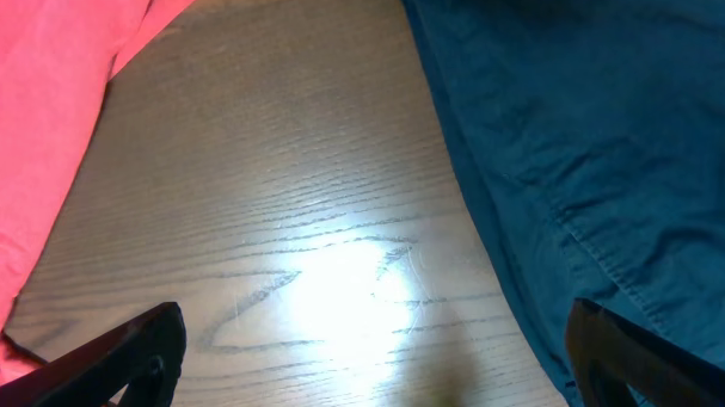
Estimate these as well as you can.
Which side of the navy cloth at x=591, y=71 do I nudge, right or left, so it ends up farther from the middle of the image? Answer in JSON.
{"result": "left"}
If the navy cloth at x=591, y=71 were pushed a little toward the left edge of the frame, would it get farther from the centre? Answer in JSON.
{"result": "no"}
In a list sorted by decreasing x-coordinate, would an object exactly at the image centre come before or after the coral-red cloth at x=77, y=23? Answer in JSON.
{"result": "before"}
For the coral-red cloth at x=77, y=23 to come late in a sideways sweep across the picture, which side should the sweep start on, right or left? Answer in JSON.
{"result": "right"}
